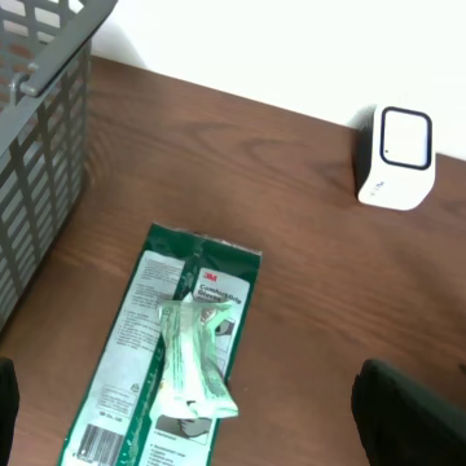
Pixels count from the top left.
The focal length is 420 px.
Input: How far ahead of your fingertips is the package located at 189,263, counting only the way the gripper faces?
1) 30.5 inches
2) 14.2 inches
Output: 2) 14.2 inches
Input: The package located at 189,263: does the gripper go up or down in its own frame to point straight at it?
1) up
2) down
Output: 2) down
